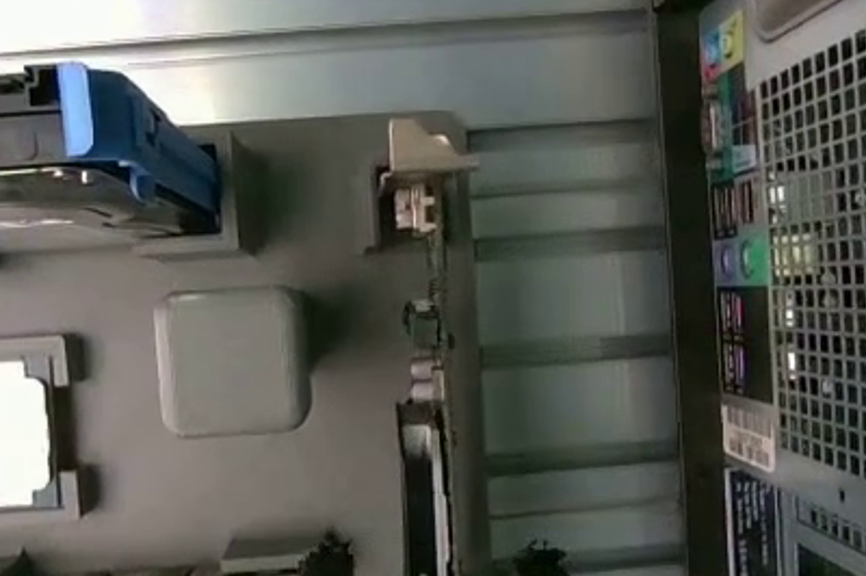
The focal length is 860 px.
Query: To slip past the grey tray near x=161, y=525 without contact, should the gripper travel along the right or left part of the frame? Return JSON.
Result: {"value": "right"}
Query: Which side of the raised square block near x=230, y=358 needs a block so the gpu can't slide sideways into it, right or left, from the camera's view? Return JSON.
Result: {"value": "right"}
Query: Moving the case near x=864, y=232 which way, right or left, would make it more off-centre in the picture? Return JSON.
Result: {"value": "right"}
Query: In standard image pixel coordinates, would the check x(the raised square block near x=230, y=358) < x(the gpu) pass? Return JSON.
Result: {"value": "yes"}
